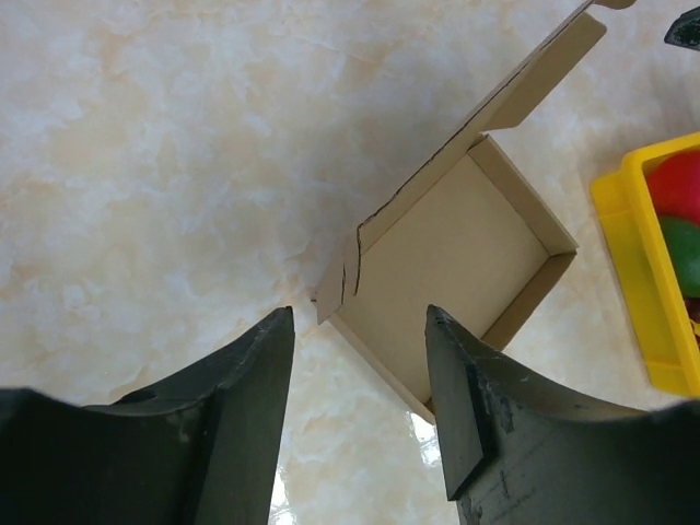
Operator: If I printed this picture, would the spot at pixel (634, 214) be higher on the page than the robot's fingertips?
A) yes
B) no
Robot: A)
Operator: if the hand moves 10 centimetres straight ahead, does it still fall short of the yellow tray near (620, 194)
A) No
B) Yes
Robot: B)
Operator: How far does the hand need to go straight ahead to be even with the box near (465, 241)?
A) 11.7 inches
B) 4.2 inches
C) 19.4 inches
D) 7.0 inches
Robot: D)
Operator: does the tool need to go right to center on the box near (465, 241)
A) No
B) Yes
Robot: B)
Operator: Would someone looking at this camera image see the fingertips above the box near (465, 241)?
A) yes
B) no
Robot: B)
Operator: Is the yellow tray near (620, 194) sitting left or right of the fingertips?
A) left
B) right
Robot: B)
